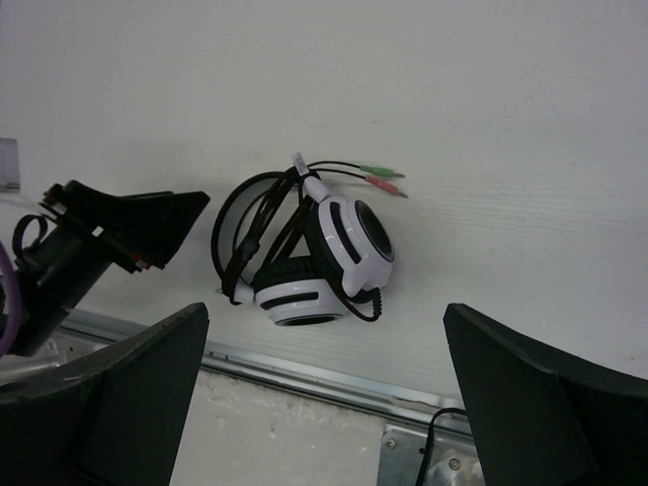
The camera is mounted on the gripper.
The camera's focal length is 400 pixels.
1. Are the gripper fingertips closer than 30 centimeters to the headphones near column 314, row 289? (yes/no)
Yes
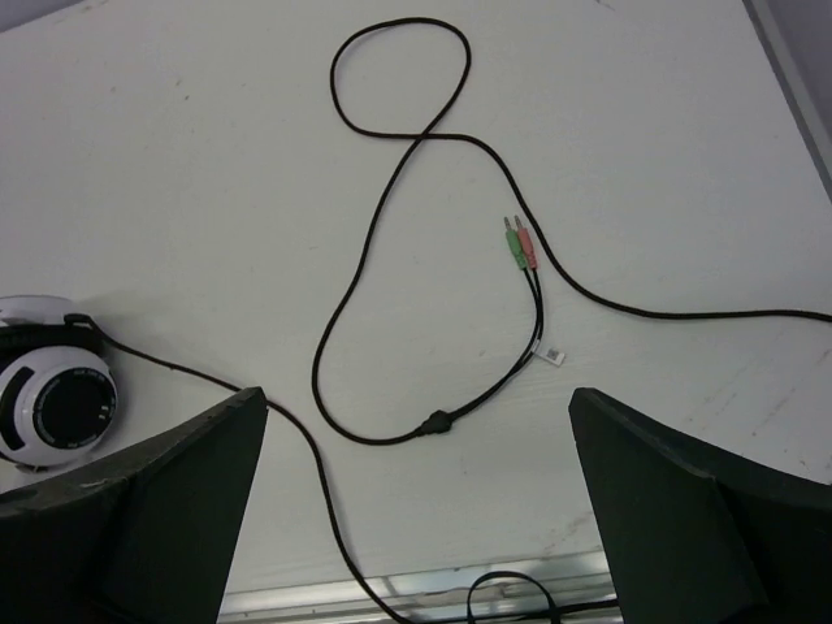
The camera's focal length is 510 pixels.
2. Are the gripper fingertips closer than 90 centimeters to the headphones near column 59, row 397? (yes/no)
Yes
